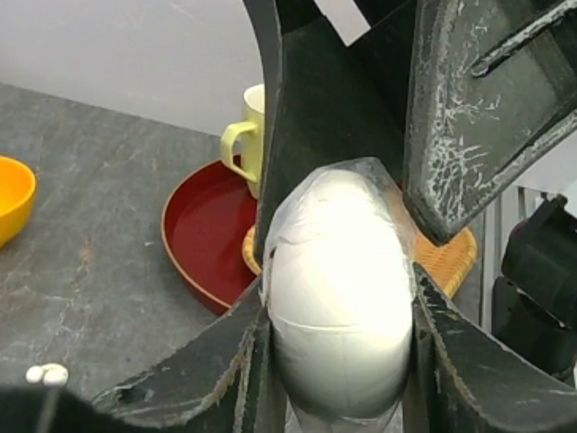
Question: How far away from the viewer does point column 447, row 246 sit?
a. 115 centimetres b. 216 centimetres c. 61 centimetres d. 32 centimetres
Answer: c.

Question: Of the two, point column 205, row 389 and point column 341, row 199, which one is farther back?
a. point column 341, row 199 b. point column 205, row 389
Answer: a.

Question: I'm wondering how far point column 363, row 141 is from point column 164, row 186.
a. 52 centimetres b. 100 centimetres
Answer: a.

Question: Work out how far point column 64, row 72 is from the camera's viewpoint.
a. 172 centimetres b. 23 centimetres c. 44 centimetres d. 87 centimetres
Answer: d.

